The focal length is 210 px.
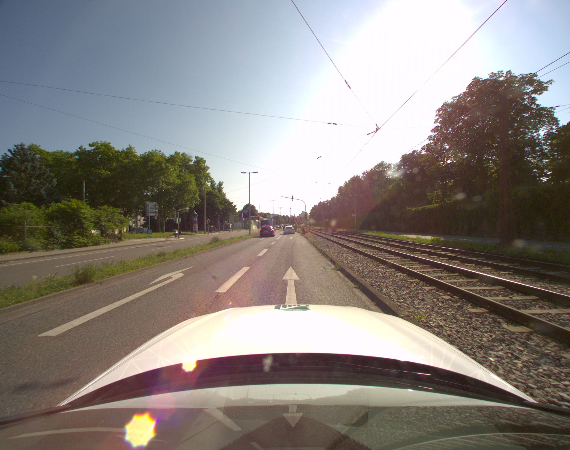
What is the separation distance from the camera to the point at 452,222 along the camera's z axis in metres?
19.4

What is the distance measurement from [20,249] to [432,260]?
24.0m

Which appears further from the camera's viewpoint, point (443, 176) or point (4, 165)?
point (4, 165)

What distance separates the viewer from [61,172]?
50580 mm

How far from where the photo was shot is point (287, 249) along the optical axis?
13650 millimetres

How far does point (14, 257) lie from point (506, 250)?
26253 mm

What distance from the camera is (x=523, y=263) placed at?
739 cm

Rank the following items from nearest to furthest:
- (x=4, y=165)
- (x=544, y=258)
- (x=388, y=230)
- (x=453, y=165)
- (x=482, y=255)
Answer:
(x=544, y=258) < (x=482, y=255) < (x=453, y=165) < (x=388, y=230) < (x=4, y=165)

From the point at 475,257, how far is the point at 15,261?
78.0 ft

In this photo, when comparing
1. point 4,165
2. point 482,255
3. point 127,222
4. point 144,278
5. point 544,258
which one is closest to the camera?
point 144,278

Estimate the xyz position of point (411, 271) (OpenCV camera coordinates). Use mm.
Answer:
(3550, 1377, 6202)

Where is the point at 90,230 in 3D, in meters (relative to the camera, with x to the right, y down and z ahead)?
(-17.34, 0.60, 18.65)

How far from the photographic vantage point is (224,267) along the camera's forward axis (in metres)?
8.30

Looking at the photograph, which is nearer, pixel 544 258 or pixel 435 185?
pixel 544 258

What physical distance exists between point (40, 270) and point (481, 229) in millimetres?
26392

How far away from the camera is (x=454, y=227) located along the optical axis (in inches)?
759

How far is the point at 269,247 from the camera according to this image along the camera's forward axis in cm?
1548

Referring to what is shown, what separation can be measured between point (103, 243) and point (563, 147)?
3539 cm

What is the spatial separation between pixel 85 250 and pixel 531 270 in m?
26.1

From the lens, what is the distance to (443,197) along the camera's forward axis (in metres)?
20.0

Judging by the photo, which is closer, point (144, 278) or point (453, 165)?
point (144, 278)

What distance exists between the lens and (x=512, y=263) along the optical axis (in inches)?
296

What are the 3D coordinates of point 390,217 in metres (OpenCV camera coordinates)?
(14.58, -0.84, 30.67)
